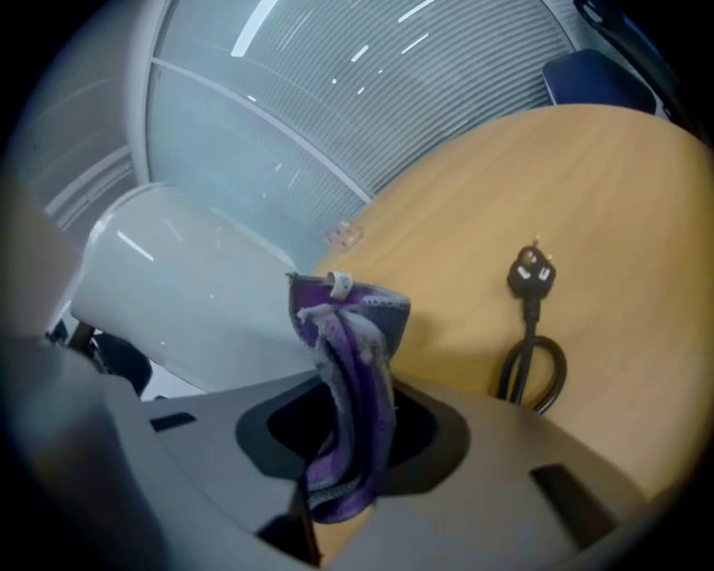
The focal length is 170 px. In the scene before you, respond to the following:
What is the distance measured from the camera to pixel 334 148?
585mm

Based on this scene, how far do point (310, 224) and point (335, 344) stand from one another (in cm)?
96.2

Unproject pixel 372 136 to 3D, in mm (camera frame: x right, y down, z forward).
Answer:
(54, -566, 522)

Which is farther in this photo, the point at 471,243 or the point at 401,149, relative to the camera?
the point at 401,149

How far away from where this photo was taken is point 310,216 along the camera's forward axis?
879 mm

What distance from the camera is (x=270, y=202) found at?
84.7 centimetres

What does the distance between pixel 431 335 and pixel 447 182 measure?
314 millimetres

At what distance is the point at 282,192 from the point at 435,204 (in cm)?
81.7

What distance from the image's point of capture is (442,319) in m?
0.15

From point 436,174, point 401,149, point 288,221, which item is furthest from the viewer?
point 288,221

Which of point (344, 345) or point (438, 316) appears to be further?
point (438, 316)

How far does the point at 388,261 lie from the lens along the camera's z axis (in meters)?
0.28

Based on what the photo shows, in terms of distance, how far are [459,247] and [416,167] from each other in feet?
1.63

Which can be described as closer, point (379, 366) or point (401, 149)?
point (379, 366)

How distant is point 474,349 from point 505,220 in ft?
0.49

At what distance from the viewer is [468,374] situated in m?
0.10

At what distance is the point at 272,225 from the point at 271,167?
0.38 m

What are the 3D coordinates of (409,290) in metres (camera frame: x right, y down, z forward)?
(0.065, 0.008, 0.205)

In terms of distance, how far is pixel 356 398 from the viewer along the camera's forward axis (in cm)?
7.0

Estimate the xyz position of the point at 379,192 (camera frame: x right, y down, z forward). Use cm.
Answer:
(9.9, -41.6, 70.5)

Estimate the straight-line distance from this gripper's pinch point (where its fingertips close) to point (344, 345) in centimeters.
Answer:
4.5

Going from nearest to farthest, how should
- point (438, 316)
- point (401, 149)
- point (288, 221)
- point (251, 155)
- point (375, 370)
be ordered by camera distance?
point (375, 370) → point (438, 316) → point (401, 149) → point (251, 155) → point (288, 221)

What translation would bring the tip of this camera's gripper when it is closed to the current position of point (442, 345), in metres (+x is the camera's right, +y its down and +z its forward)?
(0.080, 0.000, 0.026)

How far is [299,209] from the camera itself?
851 mm

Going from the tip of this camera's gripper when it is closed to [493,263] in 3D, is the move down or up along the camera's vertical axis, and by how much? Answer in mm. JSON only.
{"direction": "up", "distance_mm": 73}

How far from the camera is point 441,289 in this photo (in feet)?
0.56

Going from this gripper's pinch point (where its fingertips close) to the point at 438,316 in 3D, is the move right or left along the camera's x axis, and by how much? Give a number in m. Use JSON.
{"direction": "right", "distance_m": 0.086}
